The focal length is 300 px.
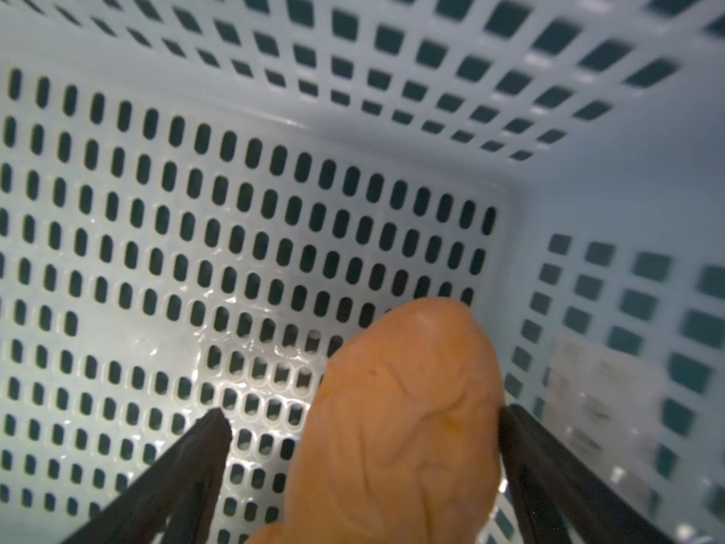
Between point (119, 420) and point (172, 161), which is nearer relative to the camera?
point (172, 161)

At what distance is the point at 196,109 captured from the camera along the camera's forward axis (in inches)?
4.65

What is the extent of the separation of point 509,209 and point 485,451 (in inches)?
3.74

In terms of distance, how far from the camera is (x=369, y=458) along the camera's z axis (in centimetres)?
8.6

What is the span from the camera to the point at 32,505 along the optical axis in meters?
0.145

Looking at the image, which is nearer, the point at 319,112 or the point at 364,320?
the point at 319,112

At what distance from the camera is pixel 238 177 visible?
126 mm

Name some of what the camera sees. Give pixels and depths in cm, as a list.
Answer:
- wrinkled orange potato [403,424]: 8.7 cm

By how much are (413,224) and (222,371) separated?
0.110 metres

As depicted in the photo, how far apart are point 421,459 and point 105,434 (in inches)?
6.07

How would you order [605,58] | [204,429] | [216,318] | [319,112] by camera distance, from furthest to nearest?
[216,318] → [319,112] → [204,429] → [605,58]

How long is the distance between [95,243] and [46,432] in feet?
0.290

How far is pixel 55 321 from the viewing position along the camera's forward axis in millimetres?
130

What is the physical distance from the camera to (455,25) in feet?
0.209

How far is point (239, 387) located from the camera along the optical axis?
0.147m

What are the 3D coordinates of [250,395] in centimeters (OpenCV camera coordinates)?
(-5.4, 5.5, 14.9)

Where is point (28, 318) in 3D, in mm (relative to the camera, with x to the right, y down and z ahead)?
(-143, 18, 129)

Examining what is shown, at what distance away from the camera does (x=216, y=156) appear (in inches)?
4.85
